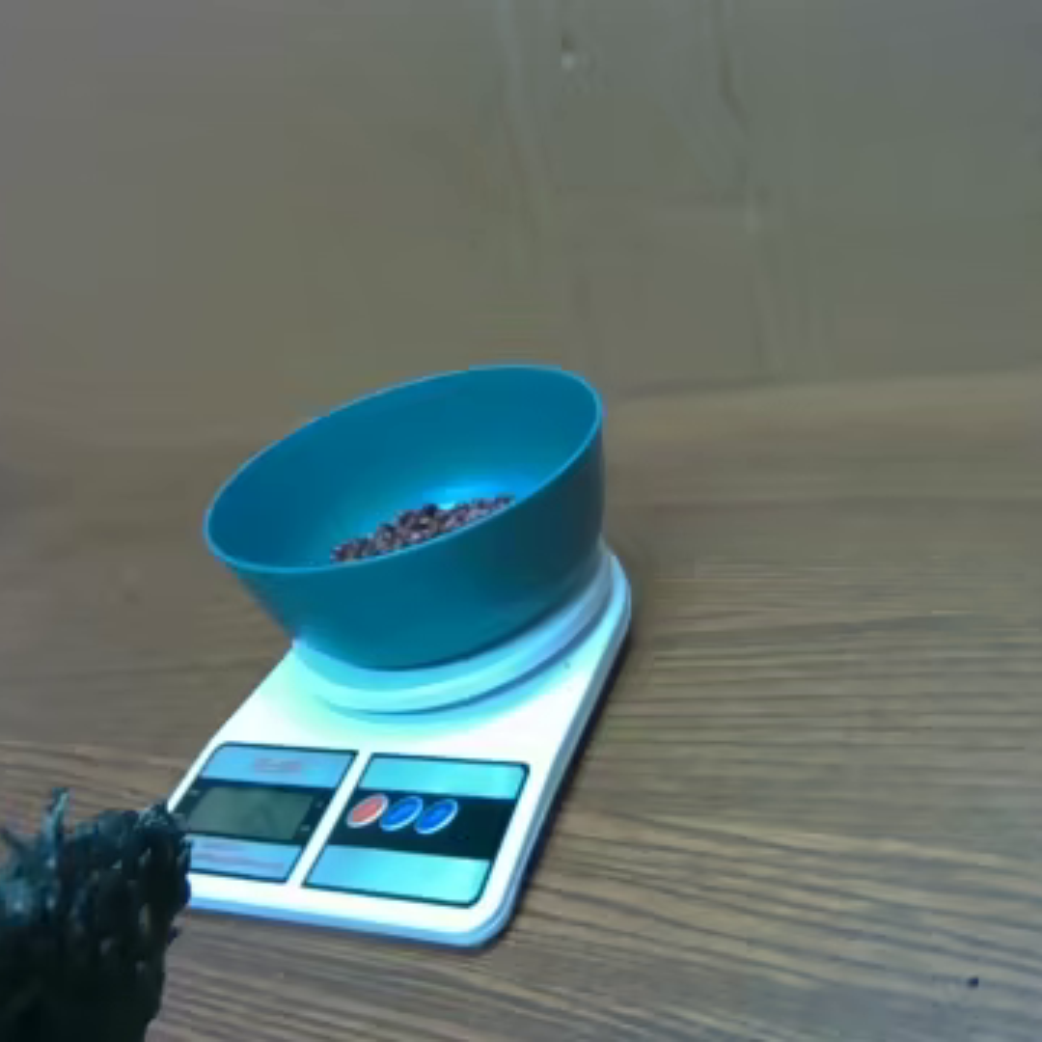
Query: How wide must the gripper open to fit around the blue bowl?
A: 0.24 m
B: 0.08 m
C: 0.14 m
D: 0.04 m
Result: C: 0.14 m
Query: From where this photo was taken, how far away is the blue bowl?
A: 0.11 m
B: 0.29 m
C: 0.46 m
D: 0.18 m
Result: C: 0.46 m
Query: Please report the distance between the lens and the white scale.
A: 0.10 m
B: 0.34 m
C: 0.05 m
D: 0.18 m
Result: B: 0.34 m
